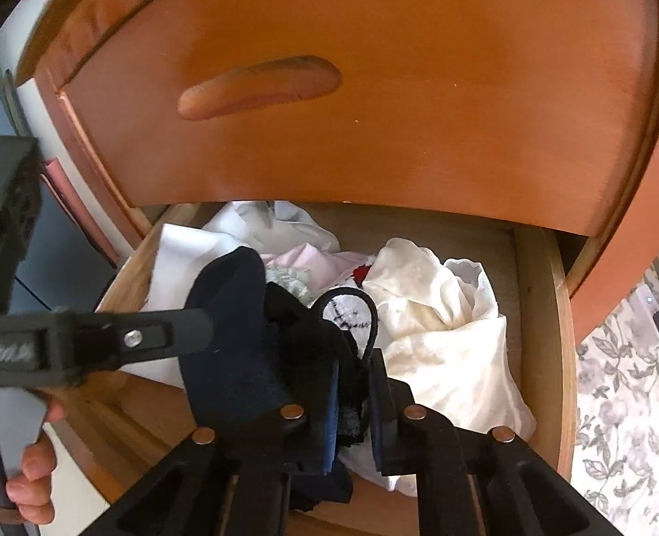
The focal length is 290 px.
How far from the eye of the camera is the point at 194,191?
7.46 inches

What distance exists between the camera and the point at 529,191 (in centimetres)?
11.0

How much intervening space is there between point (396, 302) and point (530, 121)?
11.2 centimetres

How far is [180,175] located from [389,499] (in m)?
0.26

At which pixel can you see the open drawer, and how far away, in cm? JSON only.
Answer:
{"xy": [538, 324], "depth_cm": 15.5}

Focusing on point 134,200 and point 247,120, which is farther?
point 134,200

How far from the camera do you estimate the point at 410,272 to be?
15.4 cm

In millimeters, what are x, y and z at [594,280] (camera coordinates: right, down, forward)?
(161, 6, 120)

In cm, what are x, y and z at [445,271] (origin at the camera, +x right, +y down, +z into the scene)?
(6.3, 0.2, 14.9)

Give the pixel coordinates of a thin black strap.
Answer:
(374,322)

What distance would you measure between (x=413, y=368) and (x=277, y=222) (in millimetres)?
166

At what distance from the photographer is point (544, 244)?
161mm

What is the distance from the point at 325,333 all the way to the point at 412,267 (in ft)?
0.21

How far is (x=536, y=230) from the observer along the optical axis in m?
0.18

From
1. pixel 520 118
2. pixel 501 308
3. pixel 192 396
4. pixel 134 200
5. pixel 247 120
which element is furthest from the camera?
pixel 134 200

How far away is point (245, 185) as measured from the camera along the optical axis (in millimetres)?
170

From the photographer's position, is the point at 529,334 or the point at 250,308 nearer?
the point at 250,308

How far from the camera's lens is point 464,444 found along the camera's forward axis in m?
0.06

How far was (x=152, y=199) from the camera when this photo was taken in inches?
8.47
